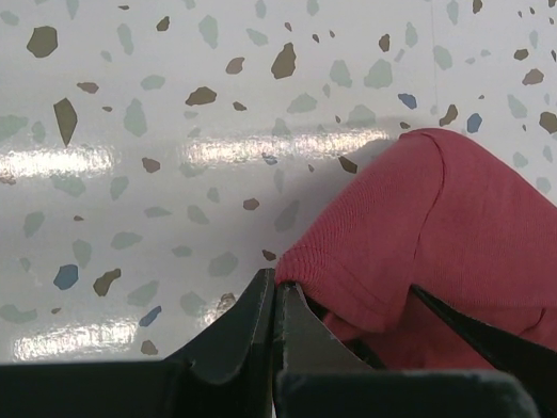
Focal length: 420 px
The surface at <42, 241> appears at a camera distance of 25 cm.
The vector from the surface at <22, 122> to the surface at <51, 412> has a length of 25 cm.
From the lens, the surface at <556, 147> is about 32 cm away.
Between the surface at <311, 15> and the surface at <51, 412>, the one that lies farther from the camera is the surface at <311, 15>.
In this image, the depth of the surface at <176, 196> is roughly 26 cm.
